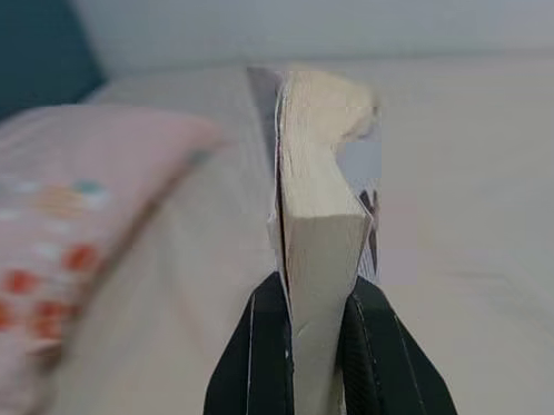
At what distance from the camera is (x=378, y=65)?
0.947m

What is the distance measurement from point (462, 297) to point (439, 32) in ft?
2.035

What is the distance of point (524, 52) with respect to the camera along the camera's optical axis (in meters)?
0.899

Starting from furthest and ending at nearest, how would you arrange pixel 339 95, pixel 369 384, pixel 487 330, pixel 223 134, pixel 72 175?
pixel 223 134, pixel 72 175, pixel 487 330, pixel 339 95, pixel 369 384

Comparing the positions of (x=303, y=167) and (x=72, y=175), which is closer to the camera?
(x=303, y=167)

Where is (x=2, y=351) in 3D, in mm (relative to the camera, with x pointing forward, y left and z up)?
(427, 263, -138)

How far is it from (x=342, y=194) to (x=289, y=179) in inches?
0.40

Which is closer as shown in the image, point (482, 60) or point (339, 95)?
point (339, 95)

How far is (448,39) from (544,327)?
65.0 cm

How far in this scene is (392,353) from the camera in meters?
0.072

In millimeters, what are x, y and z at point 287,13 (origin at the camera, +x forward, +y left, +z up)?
(947, -22, 397)

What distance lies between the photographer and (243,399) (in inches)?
2.63

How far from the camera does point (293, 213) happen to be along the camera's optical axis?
0.248ft

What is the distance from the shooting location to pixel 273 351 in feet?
0.235

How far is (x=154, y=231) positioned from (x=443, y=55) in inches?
26.82

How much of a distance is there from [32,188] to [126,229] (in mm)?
120

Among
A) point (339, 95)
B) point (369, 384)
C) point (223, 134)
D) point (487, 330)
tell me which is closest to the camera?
point (369, 384)

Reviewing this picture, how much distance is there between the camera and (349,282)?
0.081 m

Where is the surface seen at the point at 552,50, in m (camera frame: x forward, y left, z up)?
(0.887, -0.531, 0.302)

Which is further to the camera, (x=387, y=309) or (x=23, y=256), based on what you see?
(x=23, y=256)

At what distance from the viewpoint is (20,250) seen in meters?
0.479

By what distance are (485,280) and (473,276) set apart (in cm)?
1.3

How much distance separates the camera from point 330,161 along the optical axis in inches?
3.68
